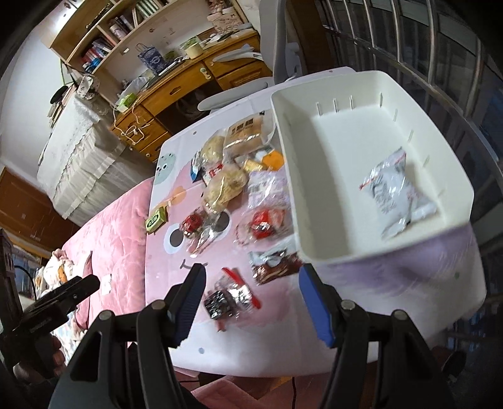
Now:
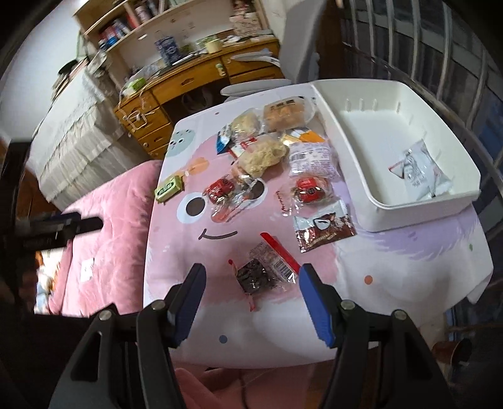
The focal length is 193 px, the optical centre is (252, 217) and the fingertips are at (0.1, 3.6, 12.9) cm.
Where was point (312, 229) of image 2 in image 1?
[264, 266]
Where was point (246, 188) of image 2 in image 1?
[212, 222]
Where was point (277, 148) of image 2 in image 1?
[236, 180]
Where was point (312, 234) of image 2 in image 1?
[264, 271]
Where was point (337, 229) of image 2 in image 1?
[289, 264]
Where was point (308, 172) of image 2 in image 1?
[264, 206]
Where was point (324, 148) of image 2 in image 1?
[278, 178]
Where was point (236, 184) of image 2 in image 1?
[204, 218]
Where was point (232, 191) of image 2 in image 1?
[200, 226]
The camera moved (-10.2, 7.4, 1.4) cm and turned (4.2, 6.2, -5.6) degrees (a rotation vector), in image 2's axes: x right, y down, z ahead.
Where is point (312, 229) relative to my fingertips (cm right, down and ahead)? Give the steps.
Match in image 1: (264, 266)
Lens distortion: small
With the camera's turn undone = (264, 266) rotated by (-4.2, -6.2, 5.6) degrees = (237, 281)
Parallax in x = 237 - 312 = -75 px
Pixels from centre = 237 - 252 = -15 px
Depth = (focal length × move right - pixels from centre × move ahead) / parallax = (193 × (-10.2) - (-15) × 1.4) / (-75) = (-1968.6 - (-21)) / (-75) = -1947.6 / (-75) = 26.0 cm
Right of the camera ≈ 8.4 cm
Down from the camera ≈ 1.7 cm
From the fingertips = (right, down, depth) - fingertips = (8.4, 1.7, 26.0) - (0.1, 3.6, 12.9) = (8.3, -1.9, 13.1) cm
Would the fingertips close on that exact spot? no
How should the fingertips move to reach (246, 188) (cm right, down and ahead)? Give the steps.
Match in image 1: (212, 222)
Lens distortion: small
With the camera's turn undone = (212, 222) rotated by (-4.2, -6.2, 5.6) degrees = (188, 231)
Parallax in x = 188 - 246 = -58 px
Pixels from centre = 188 - 252 = -64 px
Depth = (focal length × move right - pixels from centre × move ahead) / parallax = (193 × (-10.2) - (-64) × 1.4) / (-58) = (-1968.6 - (-89.6)) / (-58) = -1879 / (-58) = 32.4 cm
Right of the camera = (x - centre x) × depth / focal length = (246 - 252) × 32.4 / 193 = -1.0 cm
Down from the camera = (y - centre y) × depth / focal length = (188 - 217) × 32.4 / 193 = -4.9 cm
From the fingertips = (right, down, depth) - fingertips = (-1.0, -4.9, 32.4) - (0.1, 3.6, 12.9) = (-1.1, -8.5, 19.5) cm
Would the fingertips close on that exact spot? no
